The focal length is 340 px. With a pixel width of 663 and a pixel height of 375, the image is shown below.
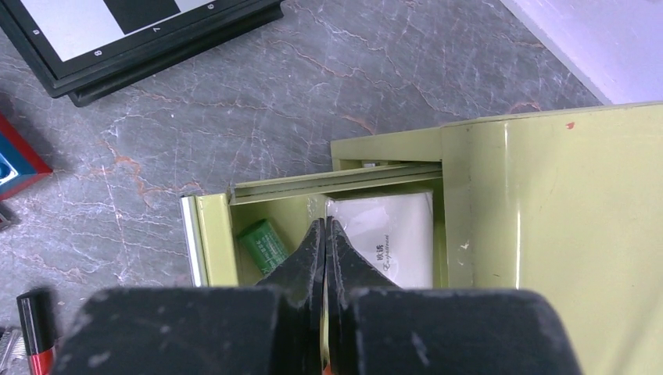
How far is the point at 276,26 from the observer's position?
25.9cm

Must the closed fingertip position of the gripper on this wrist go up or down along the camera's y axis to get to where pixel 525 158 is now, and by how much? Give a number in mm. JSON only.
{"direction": "up", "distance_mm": 27}

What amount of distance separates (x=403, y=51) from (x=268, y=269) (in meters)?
0.224

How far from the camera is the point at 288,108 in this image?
0.267m

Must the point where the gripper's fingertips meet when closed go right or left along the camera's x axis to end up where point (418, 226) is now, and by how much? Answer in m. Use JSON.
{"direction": "right", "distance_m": 0.042}

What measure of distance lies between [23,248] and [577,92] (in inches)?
20.33

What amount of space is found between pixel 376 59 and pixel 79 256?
0.270 meters

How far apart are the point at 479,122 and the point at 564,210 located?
44 mm

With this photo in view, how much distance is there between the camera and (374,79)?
0.289 metres

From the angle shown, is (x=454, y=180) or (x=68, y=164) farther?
(x=68, y=164)

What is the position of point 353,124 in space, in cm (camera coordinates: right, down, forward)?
(2.0, -5.4, 28.6)

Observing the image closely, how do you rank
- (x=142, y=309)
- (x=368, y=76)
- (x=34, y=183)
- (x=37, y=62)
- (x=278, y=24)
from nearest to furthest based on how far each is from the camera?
(x=142, y=309) < (x=37, y=62) < (x=34, y=183) < (x=278, y=24) < (x=368, y=76)

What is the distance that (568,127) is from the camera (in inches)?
4.55

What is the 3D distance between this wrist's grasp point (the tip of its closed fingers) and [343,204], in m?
0.012

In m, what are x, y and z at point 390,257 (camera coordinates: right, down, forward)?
(0.028, 0.031, 0.154)

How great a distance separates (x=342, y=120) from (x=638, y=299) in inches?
8.38

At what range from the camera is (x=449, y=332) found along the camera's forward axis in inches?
1.21

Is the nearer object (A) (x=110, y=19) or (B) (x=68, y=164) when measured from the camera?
(A) (x=110, y=19)

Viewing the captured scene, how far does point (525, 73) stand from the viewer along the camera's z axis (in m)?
0.343

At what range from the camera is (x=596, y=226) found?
0.401 ft

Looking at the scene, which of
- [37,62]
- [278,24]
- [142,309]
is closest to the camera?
[142,309]

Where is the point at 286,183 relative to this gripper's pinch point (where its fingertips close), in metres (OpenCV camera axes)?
(-0.019, -0.019, 0.009)

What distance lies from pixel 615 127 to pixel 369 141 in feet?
0.390

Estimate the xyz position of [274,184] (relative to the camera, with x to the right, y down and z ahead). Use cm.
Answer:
(-2.6, -0.2, 15.8)

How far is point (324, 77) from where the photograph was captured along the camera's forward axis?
0.901 ft

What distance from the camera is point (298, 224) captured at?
0.649 ft

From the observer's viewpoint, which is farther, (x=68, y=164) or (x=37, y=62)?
(x=68, y=164)
